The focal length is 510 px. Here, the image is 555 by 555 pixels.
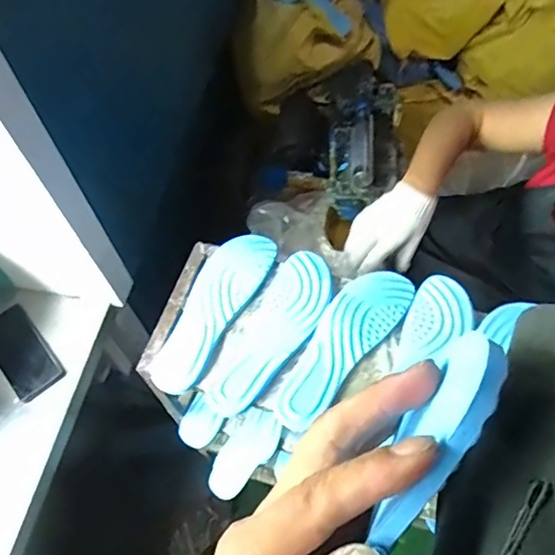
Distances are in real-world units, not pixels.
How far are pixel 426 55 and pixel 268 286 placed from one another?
1.043 metres

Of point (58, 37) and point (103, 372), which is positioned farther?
point (103, 372)

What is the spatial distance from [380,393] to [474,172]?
1558mm

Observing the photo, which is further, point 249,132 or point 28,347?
point 249,132

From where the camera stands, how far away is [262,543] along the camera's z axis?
194 millimetres

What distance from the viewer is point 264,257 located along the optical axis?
27.36 inches

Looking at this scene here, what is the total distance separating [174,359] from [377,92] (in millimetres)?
747

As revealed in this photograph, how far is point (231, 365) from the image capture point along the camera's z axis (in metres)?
0.629

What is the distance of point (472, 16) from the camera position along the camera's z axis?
1.324 m

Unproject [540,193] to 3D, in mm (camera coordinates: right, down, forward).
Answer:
(509, -163, 977)

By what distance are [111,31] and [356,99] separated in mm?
503

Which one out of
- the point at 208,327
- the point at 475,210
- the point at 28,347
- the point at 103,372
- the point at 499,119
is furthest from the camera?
the point at 475,210

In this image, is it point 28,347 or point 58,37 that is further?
point 28,347

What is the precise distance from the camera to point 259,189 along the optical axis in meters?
1.277

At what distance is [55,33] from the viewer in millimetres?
693

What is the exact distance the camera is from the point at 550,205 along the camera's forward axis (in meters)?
0.928

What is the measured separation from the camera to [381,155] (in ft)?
3.349

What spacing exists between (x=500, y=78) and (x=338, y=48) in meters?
0.553

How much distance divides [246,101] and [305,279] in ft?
2.469

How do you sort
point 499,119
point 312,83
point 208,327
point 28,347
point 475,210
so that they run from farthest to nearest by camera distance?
point 312,83 → point 475,210 → point 499,119 → point 28,347 → point 208,327

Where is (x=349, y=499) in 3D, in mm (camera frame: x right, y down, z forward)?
(25, 78, 178)

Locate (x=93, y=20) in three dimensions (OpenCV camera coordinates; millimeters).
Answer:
(-287, -402, 790)

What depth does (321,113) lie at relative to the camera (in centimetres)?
125.9
